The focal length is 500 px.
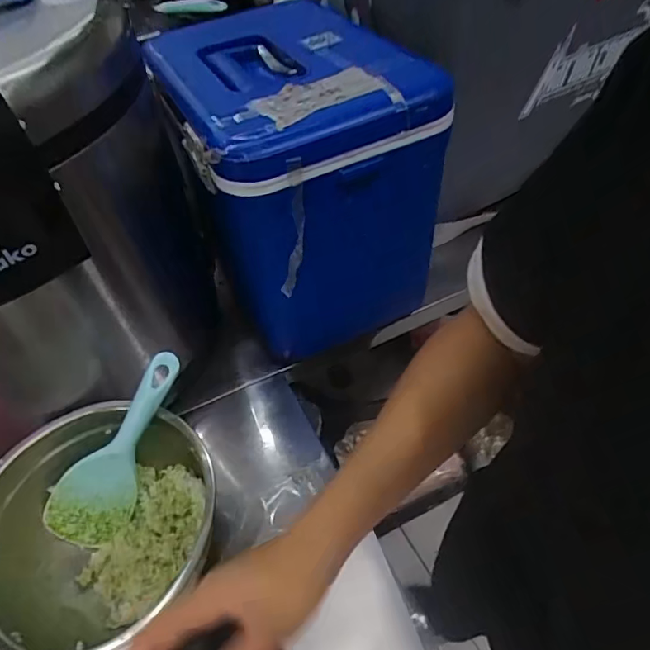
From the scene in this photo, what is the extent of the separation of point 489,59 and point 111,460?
540mm

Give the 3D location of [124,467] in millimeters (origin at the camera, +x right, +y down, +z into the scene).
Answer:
(-173, 123, 423)

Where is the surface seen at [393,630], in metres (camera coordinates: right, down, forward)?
(0.054, 0.240, 0.390)

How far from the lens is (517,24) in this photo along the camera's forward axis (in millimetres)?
522

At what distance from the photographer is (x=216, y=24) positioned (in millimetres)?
572

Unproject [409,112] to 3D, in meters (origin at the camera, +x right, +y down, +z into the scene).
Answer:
(0.068, -0.172, 0.408)

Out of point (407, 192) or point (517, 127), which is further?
point (517, 127)

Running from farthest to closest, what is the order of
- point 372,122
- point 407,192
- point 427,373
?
point 407,192, point 372,122, point 427,373

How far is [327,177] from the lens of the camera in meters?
0.41

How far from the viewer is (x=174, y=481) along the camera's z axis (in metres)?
0.43

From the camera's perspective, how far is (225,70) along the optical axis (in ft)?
1.56

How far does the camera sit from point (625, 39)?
0.64 metres

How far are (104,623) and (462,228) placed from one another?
0.62 metres

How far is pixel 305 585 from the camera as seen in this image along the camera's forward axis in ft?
0.91

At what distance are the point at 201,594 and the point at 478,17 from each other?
0.54 meters

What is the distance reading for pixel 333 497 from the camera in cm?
31.0

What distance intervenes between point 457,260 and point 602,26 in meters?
0.32

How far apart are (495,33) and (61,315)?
0.50 m

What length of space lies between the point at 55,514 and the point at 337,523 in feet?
0.94

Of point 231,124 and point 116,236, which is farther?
point 116,236

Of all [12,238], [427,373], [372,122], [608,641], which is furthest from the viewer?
[608,641]

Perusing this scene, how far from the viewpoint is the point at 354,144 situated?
15.78 inches

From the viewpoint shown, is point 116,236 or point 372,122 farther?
point 116,236
